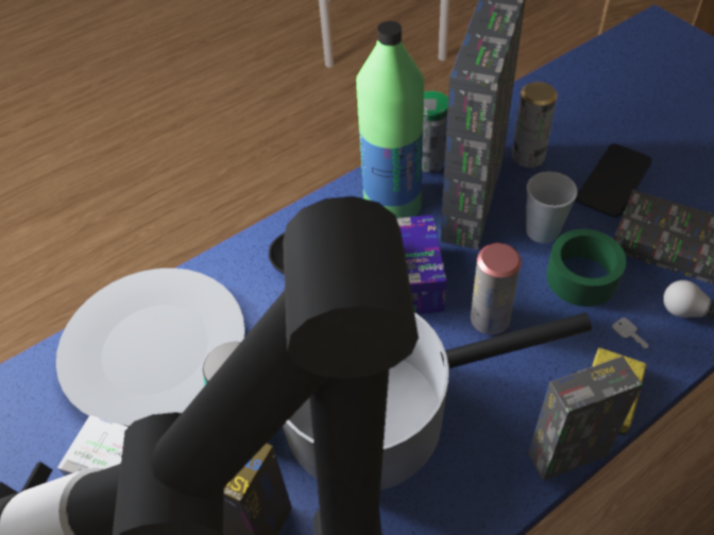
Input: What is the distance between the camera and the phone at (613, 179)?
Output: 115.8 cm from the camera.
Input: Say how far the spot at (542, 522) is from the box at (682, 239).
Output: approx 76.2 cm
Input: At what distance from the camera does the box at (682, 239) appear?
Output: Somewhere near 104.3 cm.
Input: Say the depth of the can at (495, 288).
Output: Estimated at 91.8 cm.
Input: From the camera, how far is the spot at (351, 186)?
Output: Depth: 118.8 cm.
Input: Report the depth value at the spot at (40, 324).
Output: Roughly 192.6 cm.
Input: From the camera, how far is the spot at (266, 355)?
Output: I'd say 37.6 cm.
